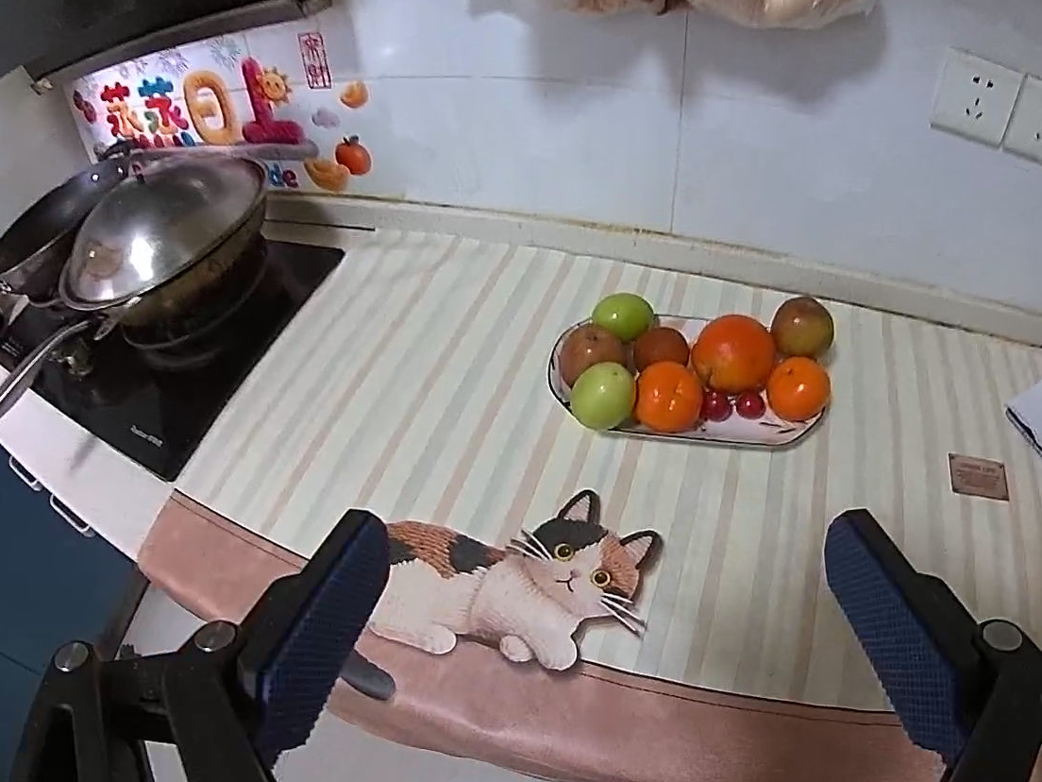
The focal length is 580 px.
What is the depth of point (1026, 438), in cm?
53.4
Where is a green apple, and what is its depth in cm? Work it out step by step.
Position in the image: (602, 397)
Edge pixels: (602, 363), (602, 430)
Apparent span = 430 − 363 = 67 px
Physical span ≈ 5.8 cm
Depth = focal length × physical span / apparent span = 580 × 5.8 / 67 = 50.2 cm
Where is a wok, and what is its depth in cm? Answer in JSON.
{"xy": [173, 230], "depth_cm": 51.6}
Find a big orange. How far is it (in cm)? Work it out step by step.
Position in the image: (733, 354)
Edge pixels: (692, 354), (775, 354)
Apparent span = 775 − 692 = 83 px
Physical span ≈ 8.1 cm
Depth = focal length × physical span / apparent span = 580 × 8.1 / 83 = 56.6 cm
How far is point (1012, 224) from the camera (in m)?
0.548
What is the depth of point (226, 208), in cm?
56.4
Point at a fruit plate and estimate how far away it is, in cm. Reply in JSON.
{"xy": [770, 432], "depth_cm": 53.9}
